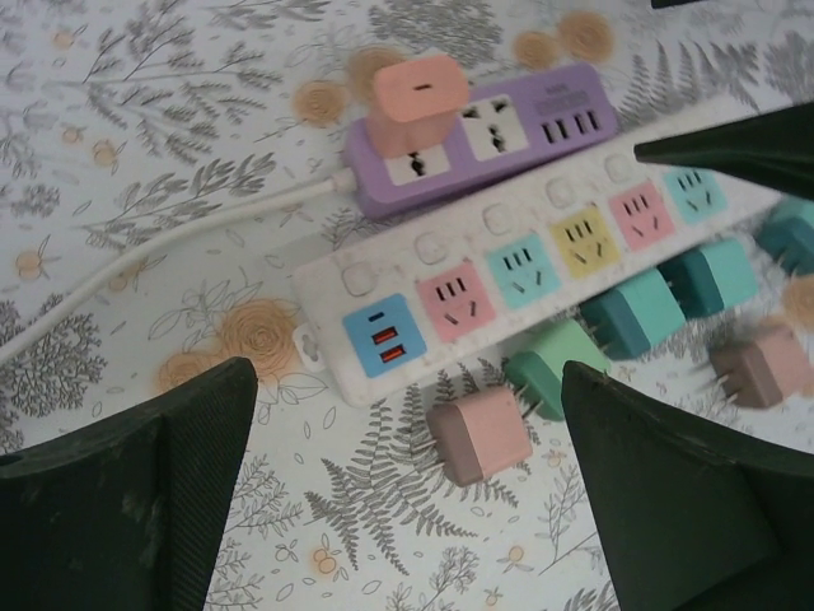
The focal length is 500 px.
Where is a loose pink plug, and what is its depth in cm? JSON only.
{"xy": [481, 432], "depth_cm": 26.0}
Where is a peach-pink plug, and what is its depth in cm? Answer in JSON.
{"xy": [420, 87], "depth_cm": 22.7}
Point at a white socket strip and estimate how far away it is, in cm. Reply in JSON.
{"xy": [534, 266], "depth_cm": 27.3}
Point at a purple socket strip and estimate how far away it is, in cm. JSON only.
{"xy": [509, 135], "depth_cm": 28.0}
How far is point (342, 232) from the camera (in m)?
0.286
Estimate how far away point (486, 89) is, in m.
0.281
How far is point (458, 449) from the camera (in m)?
0.256
